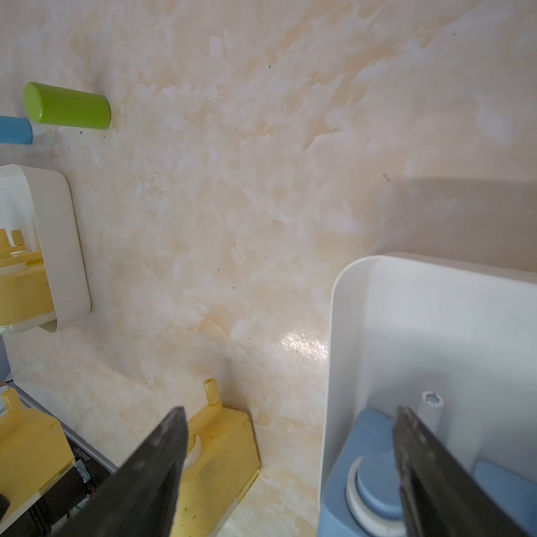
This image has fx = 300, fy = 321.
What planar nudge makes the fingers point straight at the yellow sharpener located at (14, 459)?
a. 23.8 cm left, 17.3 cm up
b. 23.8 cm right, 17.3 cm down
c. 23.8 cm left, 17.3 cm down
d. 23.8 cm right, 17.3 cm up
c
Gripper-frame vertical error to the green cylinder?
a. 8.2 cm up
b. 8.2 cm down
a
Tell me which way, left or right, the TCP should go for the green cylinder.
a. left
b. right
a
